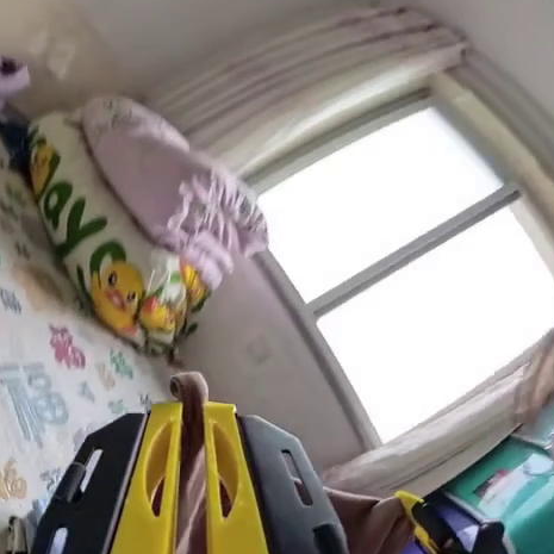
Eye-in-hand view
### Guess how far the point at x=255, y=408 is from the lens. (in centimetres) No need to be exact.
Looks like 123cm.

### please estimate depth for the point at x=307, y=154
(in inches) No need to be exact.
That's 71in.

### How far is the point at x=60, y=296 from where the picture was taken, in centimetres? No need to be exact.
Maybe 77cm.

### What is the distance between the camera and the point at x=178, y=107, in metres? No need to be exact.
About 1.62m from the camera.

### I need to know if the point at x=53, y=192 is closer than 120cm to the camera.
Yes

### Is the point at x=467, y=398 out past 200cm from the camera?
No

